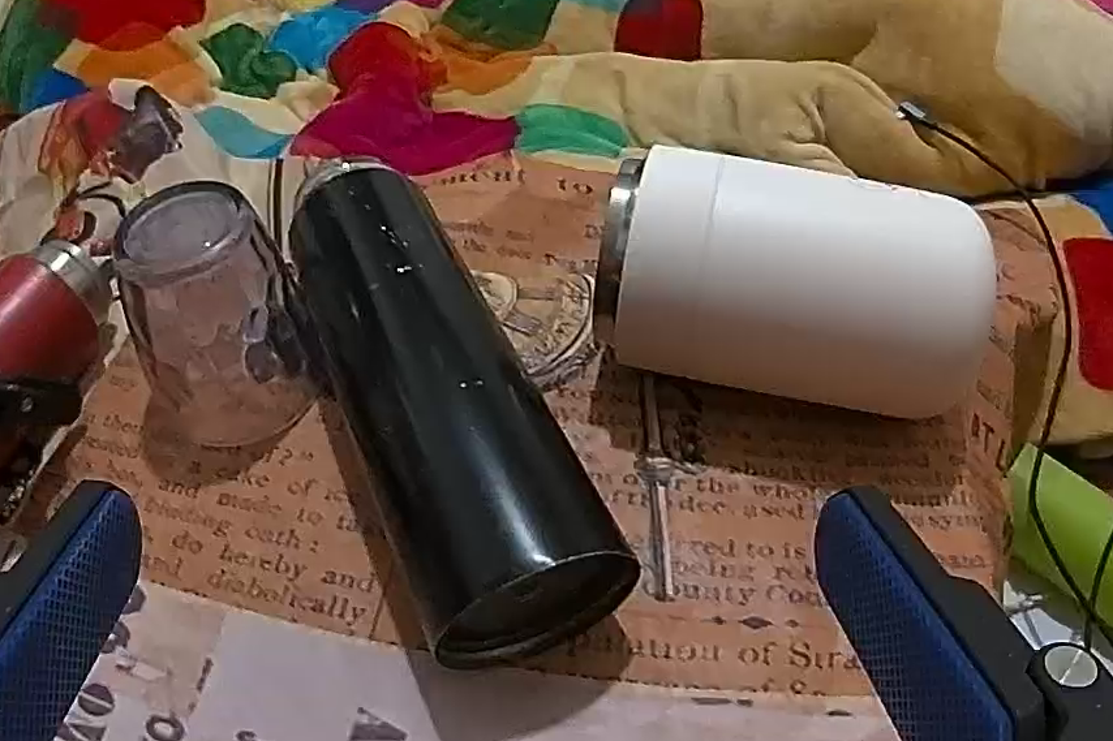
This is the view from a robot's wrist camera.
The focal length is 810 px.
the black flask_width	56 millimeters
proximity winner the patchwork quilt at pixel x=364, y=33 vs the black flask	the black flask
